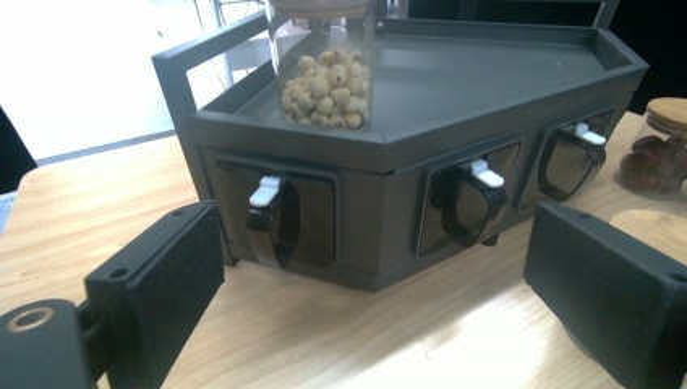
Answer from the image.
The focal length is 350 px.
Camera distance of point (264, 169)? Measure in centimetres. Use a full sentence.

From the viewpoint of this photo, point (264, 169) is 19.5 centimetres away.

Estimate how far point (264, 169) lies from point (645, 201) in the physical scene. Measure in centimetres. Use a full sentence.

The straight-line distance between point (645, 201) and point (264, 169) is 33.6 centimetres.

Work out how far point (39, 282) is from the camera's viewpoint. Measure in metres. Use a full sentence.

The camera sees point (39, 282) at a depth of 0.263 metres.

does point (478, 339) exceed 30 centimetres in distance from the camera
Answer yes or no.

No.

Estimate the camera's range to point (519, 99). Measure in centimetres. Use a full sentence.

Relative to the camera, point (519, 99) sits at a depth of 20.6 centimetres.

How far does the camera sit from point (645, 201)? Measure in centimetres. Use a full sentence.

The camera sees point (645, 201) at a depth of 31.3 centimetres.

